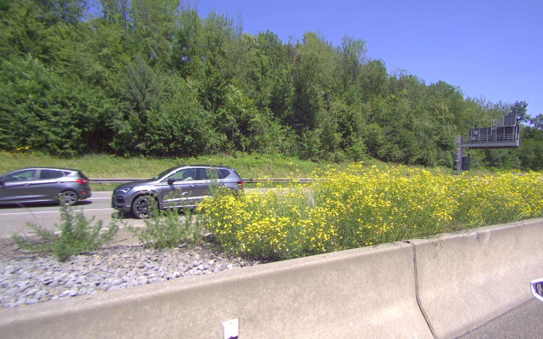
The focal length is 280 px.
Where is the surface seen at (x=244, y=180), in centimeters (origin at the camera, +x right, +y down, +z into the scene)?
(-98, 38, 994)

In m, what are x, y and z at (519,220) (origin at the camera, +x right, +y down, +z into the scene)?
(3.42, 0.68, 3.82)

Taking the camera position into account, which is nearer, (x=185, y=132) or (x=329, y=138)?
(x=185, y=132)

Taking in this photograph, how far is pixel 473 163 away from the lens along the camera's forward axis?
61.9 metres

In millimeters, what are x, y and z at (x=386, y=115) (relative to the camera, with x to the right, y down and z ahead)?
(20456, -9126, 49342)

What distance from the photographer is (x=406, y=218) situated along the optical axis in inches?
117

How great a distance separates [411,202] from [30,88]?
2804cm

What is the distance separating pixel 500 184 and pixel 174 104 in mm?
26194

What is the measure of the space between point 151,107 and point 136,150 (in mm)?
4952

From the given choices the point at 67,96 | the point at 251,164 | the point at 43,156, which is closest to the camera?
the point at 43,156

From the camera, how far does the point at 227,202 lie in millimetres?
2794

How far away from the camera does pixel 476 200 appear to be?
3708mm

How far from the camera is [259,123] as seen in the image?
112ft

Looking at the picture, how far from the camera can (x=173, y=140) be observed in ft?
85.9

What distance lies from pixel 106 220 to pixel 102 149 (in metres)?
22.5

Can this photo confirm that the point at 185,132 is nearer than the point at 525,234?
No

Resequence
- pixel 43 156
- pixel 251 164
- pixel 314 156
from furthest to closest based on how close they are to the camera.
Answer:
pixel 314 156 → pixel 251 164 → pixel 43 156

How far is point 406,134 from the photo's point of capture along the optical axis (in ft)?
162

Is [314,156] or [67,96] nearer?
[67,96]

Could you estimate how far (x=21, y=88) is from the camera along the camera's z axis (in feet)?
70.3

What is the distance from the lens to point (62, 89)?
902 inches

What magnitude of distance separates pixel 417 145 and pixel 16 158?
5559cm

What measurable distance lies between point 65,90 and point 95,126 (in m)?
4.23
